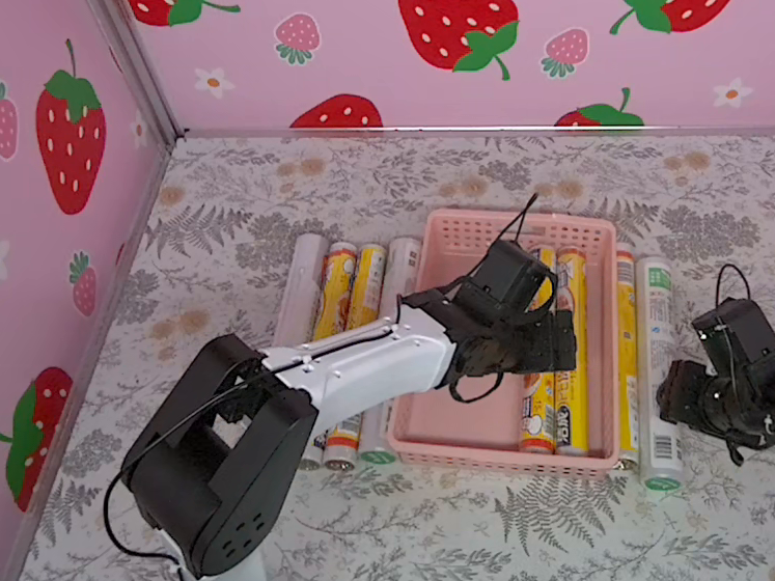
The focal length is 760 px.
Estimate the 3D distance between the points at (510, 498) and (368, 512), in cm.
16.2
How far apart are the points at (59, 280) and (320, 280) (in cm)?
33.2
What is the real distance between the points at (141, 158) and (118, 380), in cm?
39.8
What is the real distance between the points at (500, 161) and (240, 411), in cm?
73.3
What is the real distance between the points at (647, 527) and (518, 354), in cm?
25.9
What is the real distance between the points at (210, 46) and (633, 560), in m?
0.893
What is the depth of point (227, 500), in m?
0.467
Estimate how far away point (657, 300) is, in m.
0.984
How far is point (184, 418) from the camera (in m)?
0.493
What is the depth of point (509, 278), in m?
0.717
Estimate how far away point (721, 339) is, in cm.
70.9
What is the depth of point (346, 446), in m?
0.876
